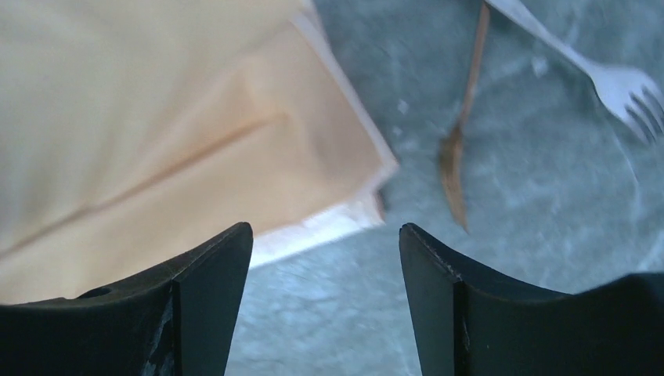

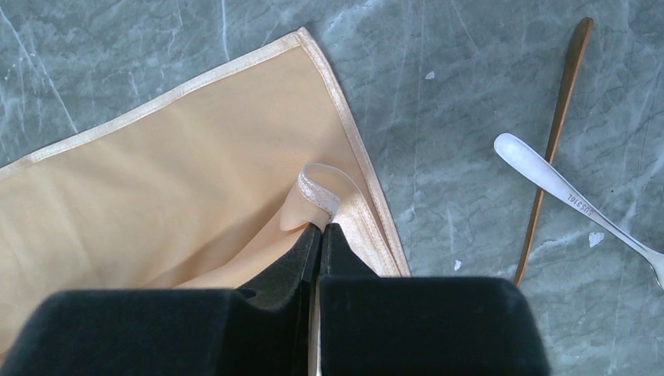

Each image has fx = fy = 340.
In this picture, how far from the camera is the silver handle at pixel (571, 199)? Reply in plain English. Maybe 18.3 cm.
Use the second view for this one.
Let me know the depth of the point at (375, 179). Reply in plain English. I'd say 21.5 cm.
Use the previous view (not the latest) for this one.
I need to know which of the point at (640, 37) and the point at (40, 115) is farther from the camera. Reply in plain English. It would be the point at (40, 115).
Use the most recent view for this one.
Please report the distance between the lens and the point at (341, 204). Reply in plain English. 20.7 cm from the camera.
